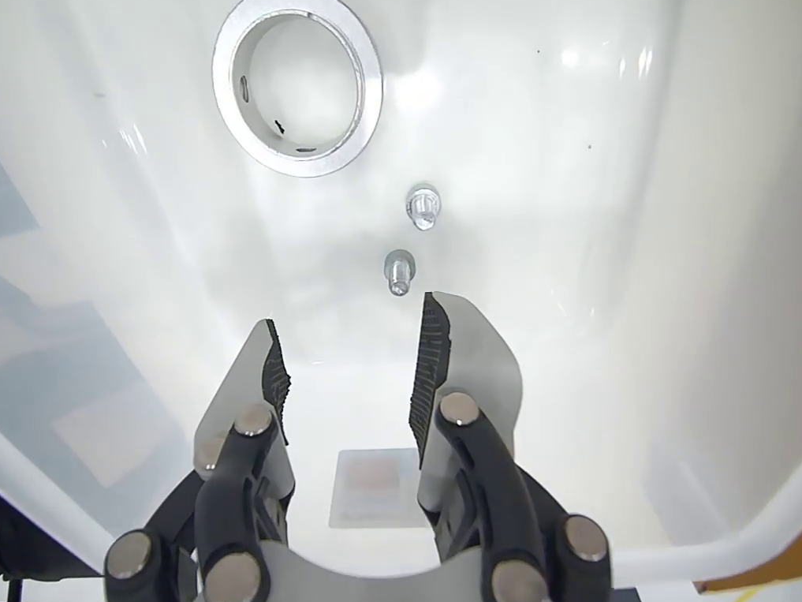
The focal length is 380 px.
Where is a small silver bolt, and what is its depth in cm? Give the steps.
Position in the image: (422, 198)
Edge pixels: (423, 183), (423, 230)
Apparent size = 230 - 183 = 47 px
Real size ≈ 1.7 cm
Depth = focal length · real size / apparent size = 380 · 1.7 / 47 = 13.7 cm
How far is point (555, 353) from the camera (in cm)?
17.9
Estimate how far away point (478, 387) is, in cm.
9.5
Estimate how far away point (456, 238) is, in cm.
14.7
